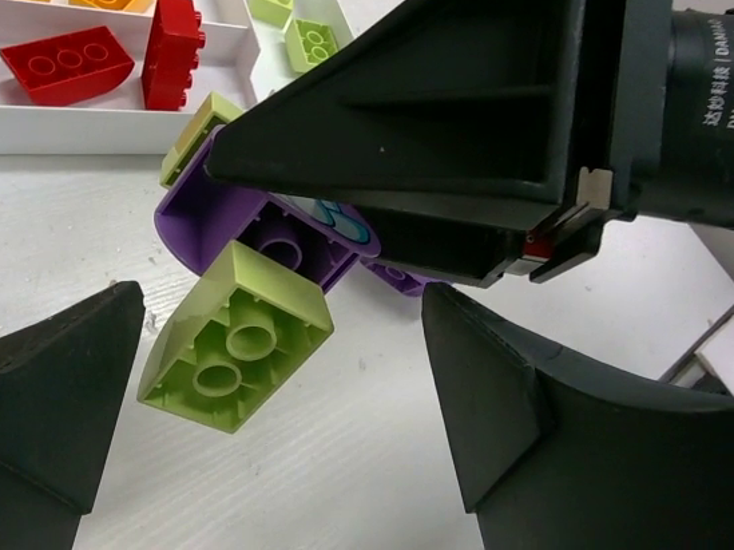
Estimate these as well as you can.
If you slide a card upward over the picture from the bottom, which of the red lego at (67, 68) or the purple brick at (313, 238) disappears later?

the red lego

Scanning the image from right to left, would you reach the red lego at (67, 68) before or after the gripper?

after

If depth is the z coordinate along the optical axis, pointing away from the lens, is the depth of the purple brick at (313, 238) lower than that of the red lego at (67, 68)?

yes

The red lego at (67, 68) is not as close as the lime green brick at (254, 319) to which side edge of the photo, right or left?

right

